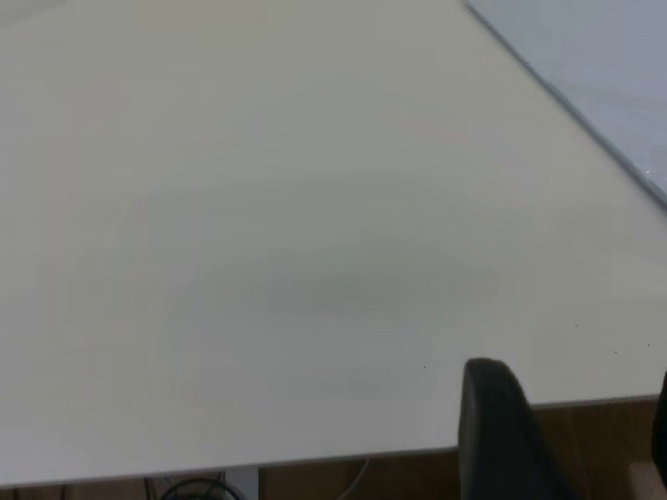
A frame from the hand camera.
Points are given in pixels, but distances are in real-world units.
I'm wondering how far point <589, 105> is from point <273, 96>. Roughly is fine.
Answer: 11 in
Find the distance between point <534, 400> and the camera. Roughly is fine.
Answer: 18 in
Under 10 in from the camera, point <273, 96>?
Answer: nope
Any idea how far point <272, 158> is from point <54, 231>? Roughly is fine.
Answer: 8 in
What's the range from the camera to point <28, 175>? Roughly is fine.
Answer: 22 in
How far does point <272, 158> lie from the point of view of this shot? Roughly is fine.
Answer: 22 in
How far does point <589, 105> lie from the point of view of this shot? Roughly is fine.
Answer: 23 in
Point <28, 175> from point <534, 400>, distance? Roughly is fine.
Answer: 18 in
